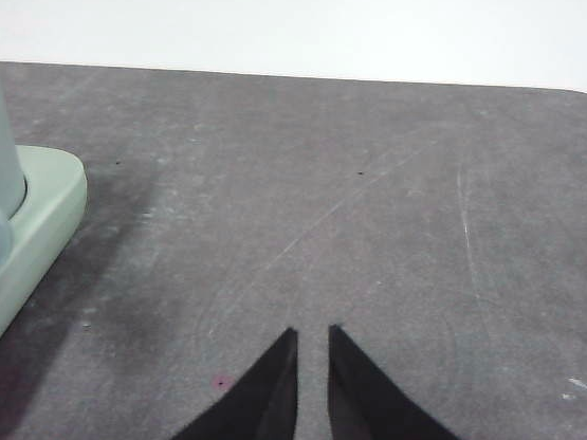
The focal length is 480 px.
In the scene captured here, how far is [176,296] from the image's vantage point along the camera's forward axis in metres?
0.299

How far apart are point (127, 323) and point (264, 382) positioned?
0.692 ft

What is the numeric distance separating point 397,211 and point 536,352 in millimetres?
158

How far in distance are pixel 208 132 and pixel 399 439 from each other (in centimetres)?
46.8

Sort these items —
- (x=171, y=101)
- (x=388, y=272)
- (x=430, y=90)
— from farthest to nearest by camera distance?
(x=430, y=90) > (x=171, y=101) > (x=388, y=272)

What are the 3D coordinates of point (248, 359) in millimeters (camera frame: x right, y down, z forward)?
(-25, 76, 260)

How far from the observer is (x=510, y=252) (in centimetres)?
35.2

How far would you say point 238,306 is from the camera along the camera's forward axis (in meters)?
0.294

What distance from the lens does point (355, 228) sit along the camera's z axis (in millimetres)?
370

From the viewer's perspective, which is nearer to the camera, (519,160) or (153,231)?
(153,231)

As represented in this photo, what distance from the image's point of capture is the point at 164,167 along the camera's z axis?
43.9 cm

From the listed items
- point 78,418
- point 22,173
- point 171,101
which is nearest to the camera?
point 78,418

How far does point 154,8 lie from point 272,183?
1.215 feet

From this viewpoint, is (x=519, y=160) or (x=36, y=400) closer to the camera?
(x=36, y=400)

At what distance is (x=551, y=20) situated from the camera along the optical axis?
62.0cm

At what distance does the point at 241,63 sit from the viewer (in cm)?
67.9

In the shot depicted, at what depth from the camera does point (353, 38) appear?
2.136 feet

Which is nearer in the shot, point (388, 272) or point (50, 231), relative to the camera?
point (50, 231)

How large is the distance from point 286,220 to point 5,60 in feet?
1.786

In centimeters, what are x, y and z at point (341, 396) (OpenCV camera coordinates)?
(1.0, 3.5, 9.5)

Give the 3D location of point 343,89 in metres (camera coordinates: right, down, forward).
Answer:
(0.068, -0.179, 0.654)

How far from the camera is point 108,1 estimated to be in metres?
0.644

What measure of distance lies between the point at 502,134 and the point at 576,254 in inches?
8.99
